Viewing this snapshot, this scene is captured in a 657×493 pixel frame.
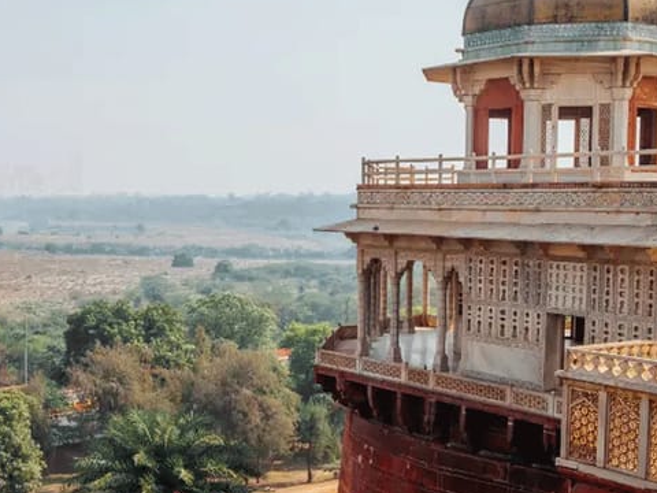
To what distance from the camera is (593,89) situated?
64.1ft

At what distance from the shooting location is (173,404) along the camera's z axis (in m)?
47.6

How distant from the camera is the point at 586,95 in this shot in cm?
1953

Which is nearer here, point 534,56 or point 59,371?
point 534,56

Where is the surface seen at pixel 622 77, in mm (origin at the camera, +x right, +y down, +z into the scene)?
(5004, -2880, 19298)

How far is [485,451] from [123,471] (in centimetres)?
611

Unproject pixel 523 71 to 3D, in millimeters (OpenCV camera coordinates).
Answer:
(3360, -3012, 19397)

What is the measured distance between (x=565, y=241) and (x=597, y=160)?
11.4ft

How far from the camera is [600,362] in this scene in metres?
12.9

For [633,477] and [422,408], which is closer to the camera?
[633,477]

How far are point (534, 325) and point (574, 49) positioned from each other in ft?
17.0

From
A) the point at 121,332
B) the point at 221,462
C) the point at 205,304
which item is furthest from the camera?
the point at 205,304

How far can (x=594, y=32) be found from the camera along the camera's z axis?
19.1m

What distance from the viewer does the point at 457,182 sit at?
18.2 meters

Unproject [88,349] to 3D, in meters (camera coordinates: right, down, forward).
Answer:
(-12.26, 5.28, 54.95)

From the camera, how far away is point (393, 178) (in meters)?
19.1

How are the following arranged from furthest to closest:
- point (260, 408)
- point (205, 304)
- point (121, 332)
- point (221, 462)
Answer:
1. point (205, 304)
2. point (121, 332)
3. point (260, 408)
4. point (221, 462)

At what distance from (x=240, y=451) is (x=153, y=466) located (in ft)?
80.9

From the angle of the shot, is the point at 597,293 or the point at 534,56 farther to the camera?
the point at 534,56

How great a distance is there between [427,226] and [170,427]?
5654 millimetres

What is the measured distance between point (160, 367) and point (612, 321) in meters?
39.4

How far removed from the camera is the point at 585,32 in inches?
753

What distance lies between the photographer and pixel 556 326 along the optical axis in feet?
54.5
